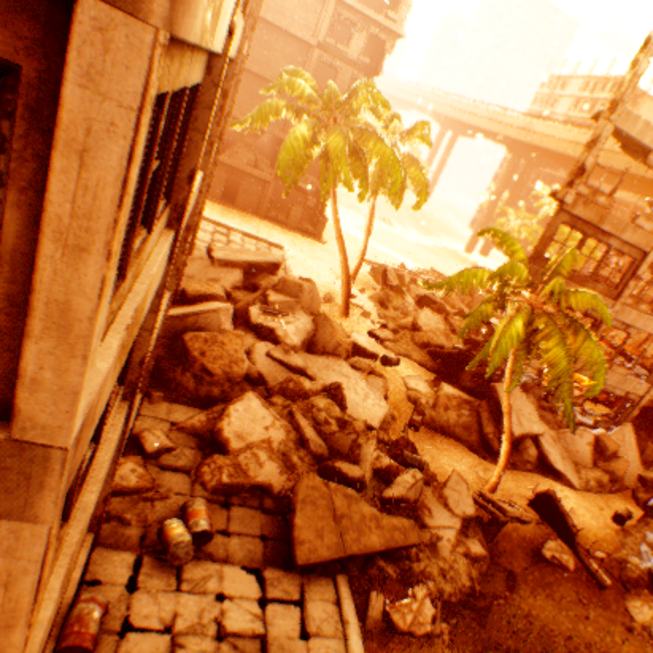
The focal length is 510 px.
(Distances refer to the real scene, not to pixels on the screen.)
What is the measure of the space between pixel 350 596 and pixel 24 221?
10419 mm

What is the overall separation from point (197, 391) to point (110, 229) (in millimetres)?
12935

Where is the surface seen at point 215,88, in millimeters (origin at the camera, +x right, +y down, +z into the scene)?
(-1342, -2963, 7017)

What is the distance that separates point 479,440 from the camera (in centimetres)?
2010

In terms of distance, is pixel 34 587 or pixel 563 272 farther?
pixel 563 272

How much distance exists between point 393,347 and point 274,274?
22.5ft

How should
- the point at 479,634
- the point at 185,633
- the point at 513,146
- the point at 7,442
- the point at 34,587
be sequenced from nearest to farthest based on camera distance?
the point at 7,442, the point at 34,587, the point at 185,633, the point at 479,634, the point at 513,146

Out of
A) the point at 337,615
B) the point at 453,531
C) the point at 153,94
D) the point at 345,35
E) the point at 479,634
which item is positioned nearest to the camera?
the point at 153,94

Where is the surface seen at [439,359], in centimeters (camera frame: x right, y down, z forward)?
(583, 177, 2531)

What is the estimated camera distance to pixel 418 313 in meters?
28.1

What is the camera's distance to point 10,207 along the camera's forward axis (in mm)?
2785

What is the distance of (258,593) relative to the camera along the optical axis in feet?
33.3

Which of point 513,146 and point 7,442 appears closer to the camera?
point 7,442

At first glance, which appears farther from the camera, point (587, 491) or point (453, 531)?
point (587, 491)

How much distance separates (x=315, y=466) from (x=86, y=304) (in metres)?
11.8

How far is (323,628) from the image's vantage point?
9.77 metres

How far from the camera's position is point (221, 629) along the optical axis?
361 inches

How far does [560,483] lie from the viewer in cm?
1931

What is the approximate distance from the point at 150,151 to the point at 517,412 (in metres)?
19.3

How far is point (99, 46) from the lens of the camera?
244cm

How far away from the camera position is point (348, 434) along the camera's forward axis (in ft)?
48.2

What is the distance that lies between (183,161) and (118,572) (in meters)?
7.44

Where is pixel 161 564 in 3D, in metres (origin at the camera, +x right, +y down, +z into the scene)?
(-3.22, 4.76, 10.07)
